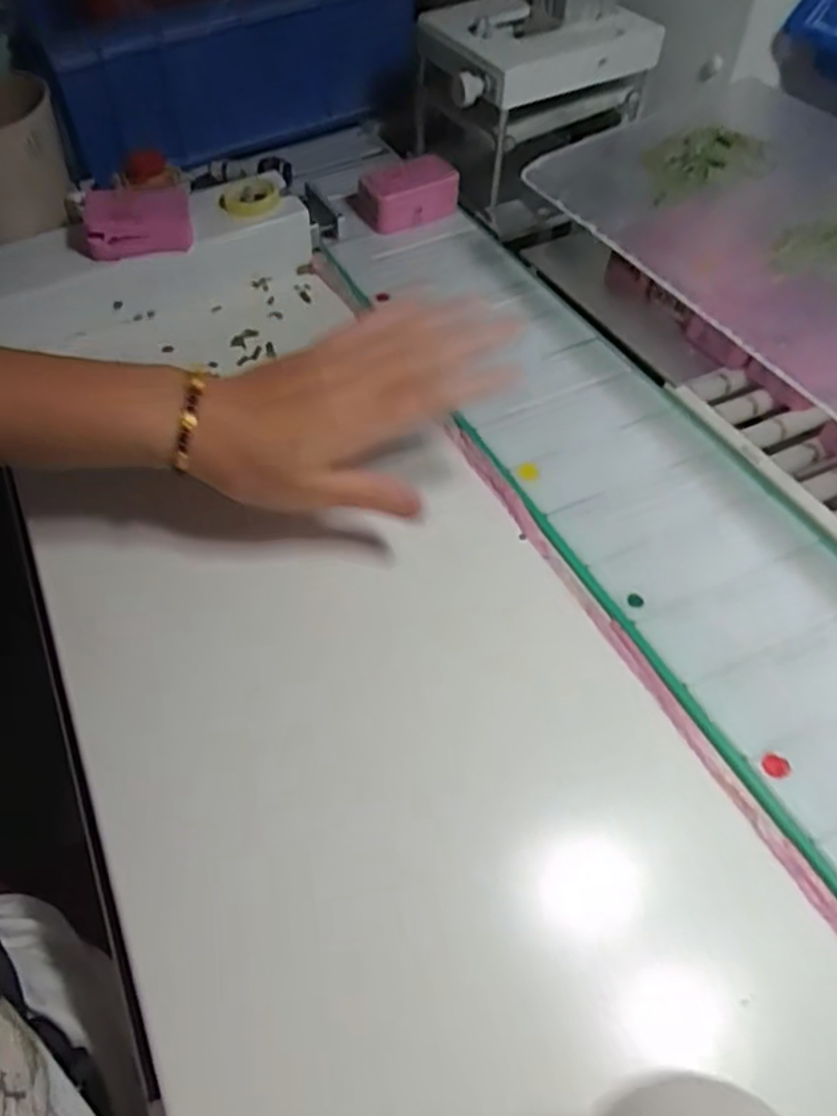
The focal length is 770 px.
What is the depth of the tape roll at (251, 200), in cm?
57.2
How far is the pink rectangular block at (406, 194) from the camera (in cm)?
60.9
